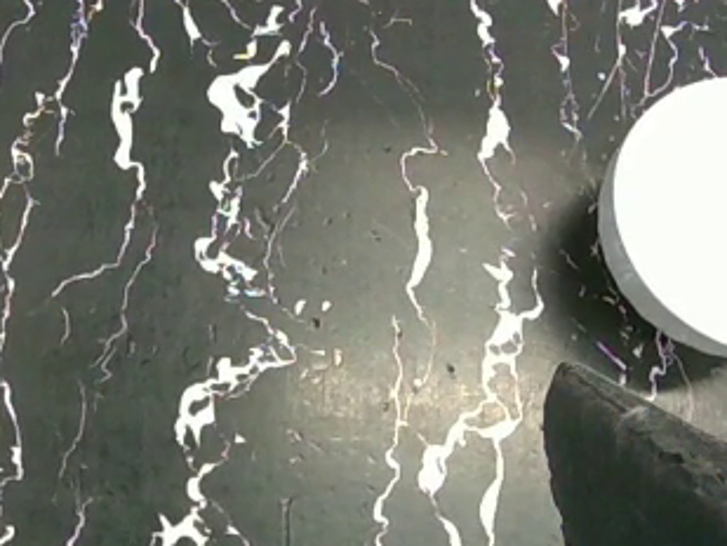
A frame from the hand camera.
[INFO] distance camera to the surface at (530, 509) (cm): 40.5
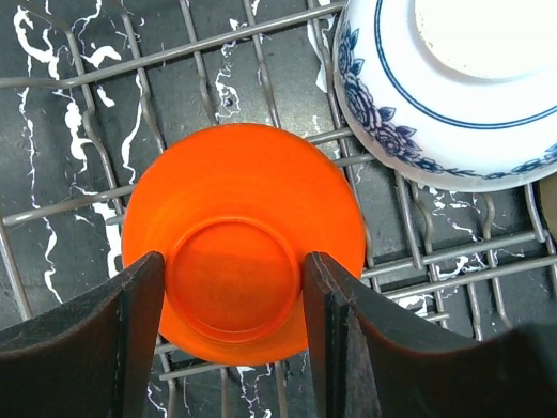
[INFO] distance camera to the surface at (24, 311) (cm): 18.7
